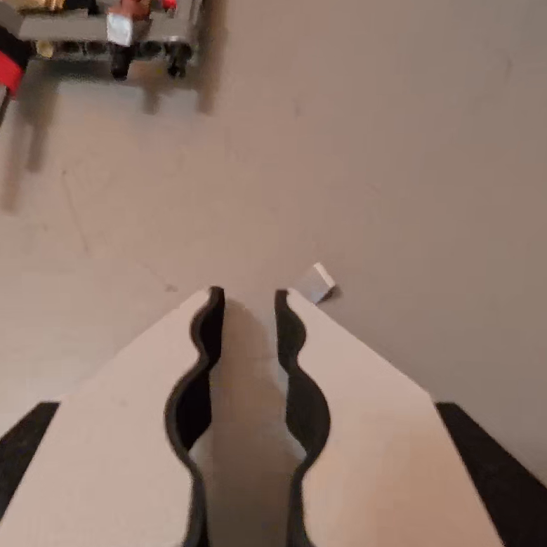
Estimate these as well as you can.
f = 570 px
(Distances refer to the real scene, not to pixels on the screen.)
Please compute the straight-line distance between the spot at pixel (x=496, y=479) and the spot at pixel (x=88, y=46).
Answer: About 15.6 cm.
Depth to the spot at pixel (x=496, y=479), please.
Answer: Roughly 8.0 cm.
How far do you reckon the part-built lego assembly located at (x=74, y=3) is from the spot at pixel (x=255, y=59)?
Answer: Estimated: 5.5 cm.
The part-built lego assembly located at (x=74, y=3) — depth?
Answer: 17.6 cm or so.
